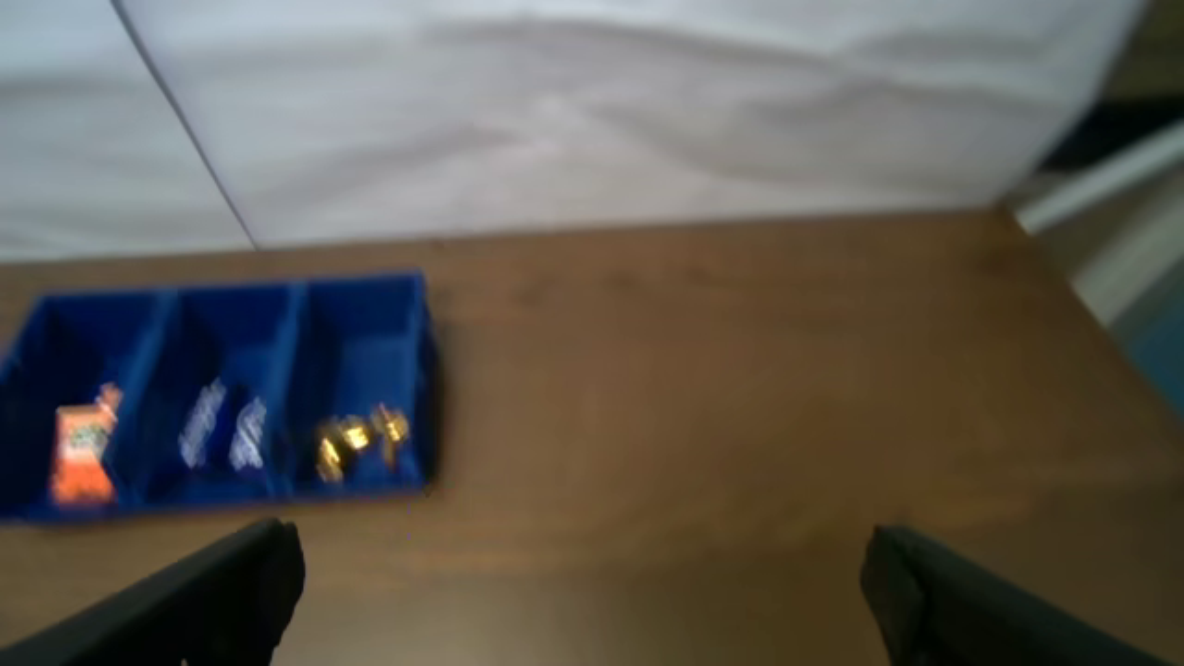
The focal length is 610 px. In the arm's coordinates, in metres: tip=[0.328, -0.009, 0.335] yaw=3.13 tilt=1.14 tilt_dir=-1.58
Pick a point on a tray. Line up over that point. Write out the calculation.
Tray: at (221, 498)
Going straight down, the gripper lands: below the image
Error right in the image ≈ -0.263 m
Error up in the image ≈ 0.127 m
Image right, in the arm's axes = (cos(yaw), sin(yaw)) = (cos(3.13), sin(3.13)) = (-1.000, 0.012)
Image up, in the arm's axes = (-sin(yaw), cos(yaw)) = (-0.012, -1.000)
Move = error right × image right + error up × image up = -0.263 × (-1.000, 0.012) + 0.127 × (-0.012, -1.000) = (0.261, -0.130) m
New position = tip + move = (0.328, -0.009) + (0.261, -0.130) = (0.589, -0.139) m
Length of the move = √(0.261² + (-0.130)²) = 0.292 m
Lined up before the move (within 0.02 m)? 0.292 ≥ 0.02, so no
